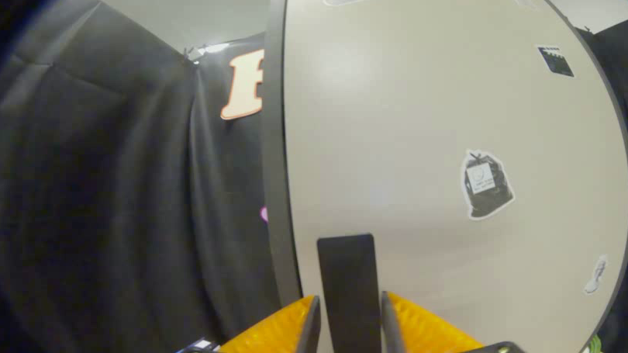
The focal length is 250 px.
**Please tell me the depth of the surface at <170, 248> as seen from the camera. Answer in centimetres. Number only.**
71.8

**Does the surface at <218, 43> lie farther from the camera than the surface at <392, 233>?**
Yes

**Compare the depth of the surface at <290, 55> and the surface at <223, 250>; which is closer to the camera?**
surface at <290, 55>

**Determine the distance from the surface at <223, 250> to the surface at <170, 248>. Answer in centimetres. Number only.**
19.2

